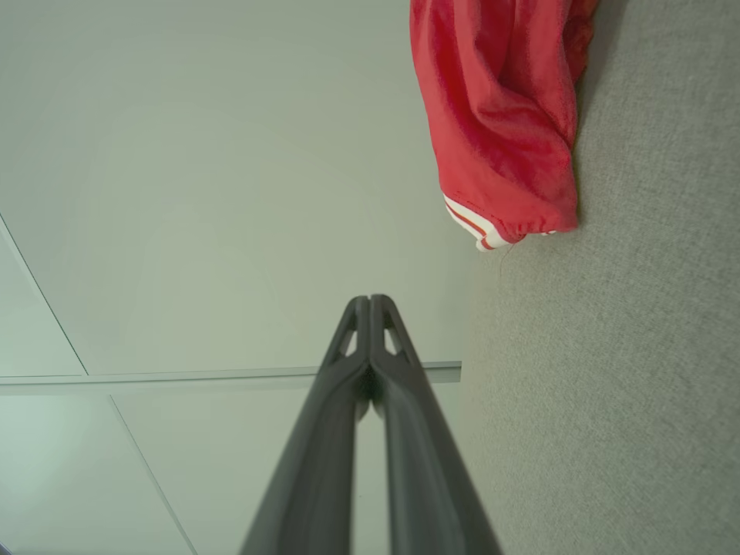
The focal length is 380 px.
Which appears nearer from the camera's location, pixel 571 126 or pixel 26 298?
pixel 571 126

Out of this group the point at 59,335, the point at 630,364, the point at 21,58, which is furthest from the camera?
the point at 59,335

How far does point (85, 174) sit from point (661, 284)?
0.571 m

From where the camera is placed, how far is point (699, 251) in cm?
13.8

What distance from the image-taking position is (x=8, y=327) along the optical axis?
557 millimetres

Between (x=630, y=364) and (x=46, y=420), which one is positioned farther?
(x=46, y=420)

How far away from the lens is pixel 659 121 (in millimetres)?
152

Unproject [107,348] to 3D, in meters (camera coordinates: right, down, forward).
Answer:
(-0.412, 0.112, 0.578)

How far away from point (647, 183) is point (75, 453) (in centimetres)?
94.6

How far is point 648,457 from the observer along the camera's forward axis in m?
0.165

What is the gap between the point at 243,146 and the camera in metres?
0.442

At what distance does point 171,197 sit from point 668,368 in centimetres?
50.4

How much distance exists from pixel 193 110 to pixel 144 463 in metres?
0.661

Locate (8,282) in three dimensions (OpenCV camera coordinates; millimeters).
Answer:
(-525, 7, 521)

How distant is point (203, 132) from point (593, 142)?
1.321 ft

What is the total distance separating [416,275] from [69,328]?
0.531 meters

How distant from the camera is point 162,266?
1.682ft

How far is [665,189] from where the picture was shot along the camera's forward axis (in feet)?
0.495

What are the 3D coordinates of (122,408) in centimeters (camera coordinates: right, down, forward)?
(-42.8, 22.7, 63.8)

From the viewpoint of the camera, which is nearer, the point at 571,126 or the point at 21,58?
the point at 571,126

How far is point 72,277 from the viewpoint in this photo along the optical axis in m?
0.518

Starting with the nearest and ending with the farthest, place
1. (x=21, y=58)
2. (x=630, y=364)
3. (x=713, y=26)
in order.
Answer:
(x=713, y=26) < (x=630, y=364) < (x=21, y=58)

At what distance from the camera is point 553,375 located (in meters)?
0.236
